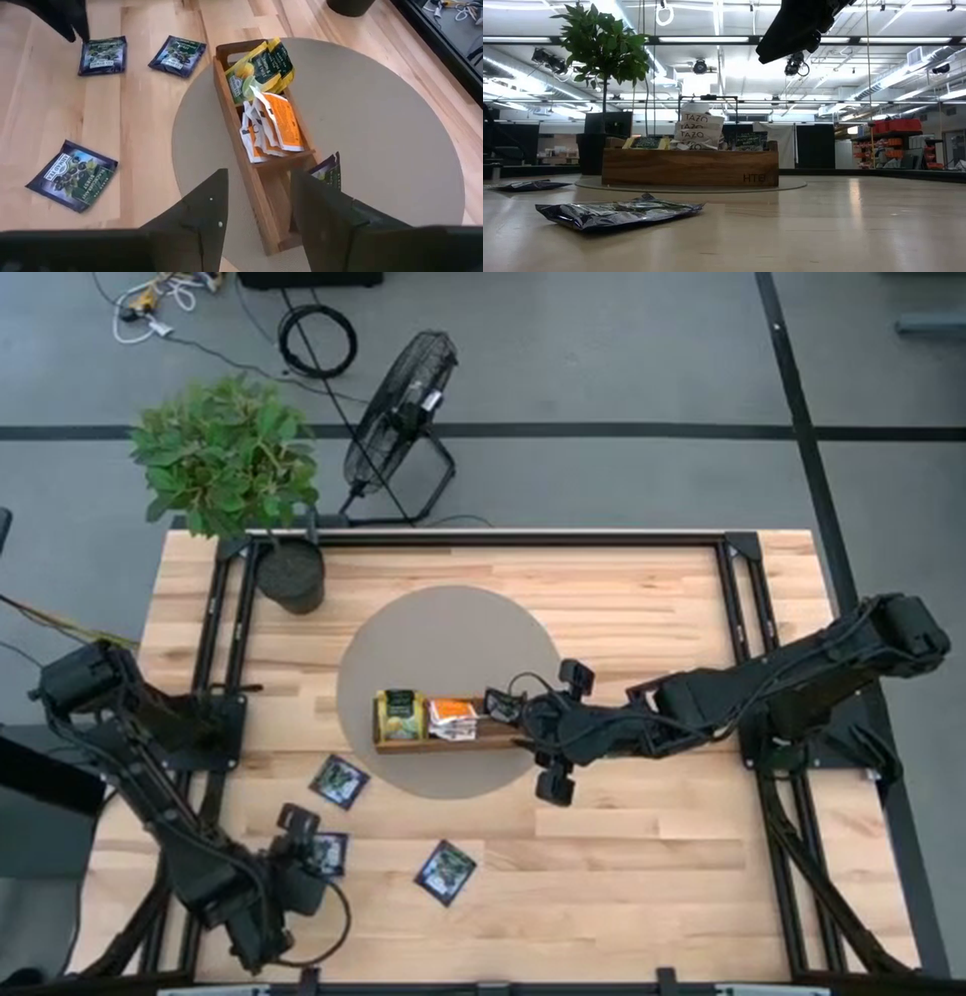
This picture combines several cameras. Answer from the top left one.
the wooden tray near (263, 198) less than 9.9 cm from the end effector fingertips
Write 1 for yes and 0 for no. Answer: 0
